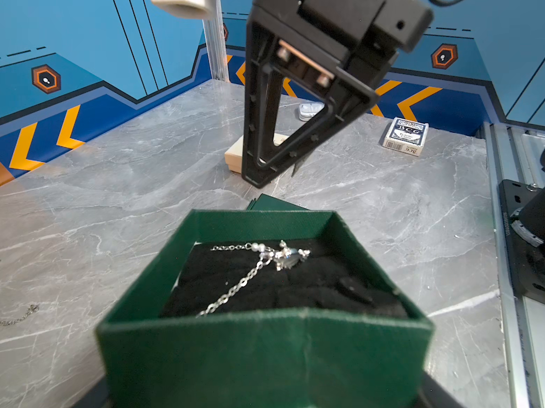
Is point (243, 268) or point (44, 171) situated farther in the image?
point (44, 171)

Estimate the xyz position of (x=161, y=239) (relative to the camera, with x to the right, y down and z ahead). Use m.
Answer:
(-0.150, 0.045, 0.314)

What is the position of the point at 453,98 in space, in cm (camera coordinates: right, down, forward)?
(40.0, -21.9, 52.7)

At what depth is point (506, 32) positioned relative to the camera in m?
0.43

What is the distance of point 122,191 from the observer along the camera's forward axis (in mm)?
379

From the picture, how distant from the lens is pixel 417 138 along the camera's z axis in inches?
17.50

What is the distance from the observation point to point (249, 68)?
0.11 metres

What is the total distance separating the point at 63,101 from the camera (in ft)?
1.52

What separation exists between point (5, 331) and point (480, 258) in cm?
53.8

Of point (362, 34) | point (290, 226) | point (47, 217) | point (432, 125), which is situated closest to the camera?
point (362, 34)

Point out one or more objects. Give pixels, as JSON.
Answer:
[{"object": "open green jewelry box", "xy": [265, 357]}]

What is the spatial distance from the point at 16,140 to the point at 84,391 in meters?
0.46

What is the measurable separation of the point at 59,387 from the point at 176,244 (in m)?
0.23

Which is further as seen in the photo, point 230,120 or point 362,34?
point 230,120

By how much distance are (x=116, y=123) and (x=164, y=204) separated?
1.153 ft

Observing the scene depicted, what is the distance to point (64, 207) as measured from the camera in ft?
1.16

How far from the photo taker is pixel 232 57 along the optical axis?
29.17 inches

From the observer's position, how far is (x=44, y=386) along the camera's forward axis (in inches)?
8.16
